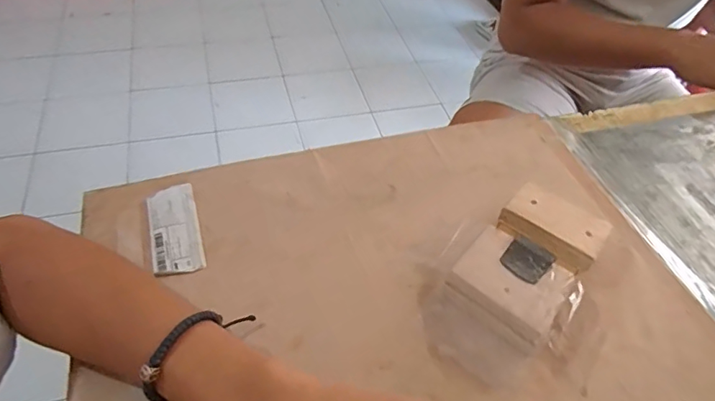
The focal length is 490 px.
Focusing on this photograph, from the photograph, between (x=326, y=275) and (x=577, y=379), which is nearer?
(x=577, y=379)

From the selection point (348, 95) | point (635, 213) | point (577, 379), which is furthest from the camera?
point (348, 95)

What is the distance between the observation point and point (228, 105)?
6.424 ft

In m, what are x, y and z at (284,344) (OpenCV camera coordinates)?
(-0.052, 0.103, 0.350)

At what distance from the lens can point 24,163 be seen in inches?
69.34

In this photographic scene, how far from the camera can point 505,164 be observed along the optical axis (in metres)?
0.479

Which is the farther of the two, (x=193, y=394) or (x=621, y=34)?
(x=621, y=34)

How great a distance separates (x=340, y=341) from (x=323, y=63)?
6.103 feet

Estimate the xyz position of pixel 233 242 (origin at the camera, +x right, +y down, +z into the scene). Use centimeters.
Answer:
(-10.4, 3.5, 41.3)

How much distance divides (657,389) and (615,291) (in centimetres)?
7.5

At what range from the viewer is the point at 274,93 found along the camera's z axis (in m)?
2.011

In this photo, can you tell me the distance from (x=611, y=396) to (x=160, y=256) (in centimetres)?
35.2

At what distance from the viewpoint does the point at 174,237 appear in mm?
412

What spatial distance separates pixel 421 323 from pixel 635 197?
262mm

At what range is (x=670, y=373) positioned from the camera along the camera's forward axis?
0.343 meters

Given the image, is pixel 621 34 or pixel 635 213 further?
pixel 621 34

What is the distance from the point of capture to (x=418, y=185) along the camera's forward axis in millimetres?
450

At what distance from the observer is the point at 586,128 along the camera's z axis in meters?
0.541

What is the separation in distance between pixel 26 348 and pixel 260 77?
4.229ft

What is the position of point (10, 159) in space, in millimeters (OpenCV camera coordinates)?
(-1216, -145, 1743)

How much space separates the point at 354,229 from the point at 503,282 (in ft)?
0.438

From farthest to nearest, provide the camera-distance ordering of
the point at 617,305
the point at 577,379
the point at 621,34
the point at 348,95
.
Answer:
the point at 348,95 → the point at 621,34 → the point at 617,305 → the point at 577,379

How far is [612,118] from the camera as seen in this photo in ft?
1.824
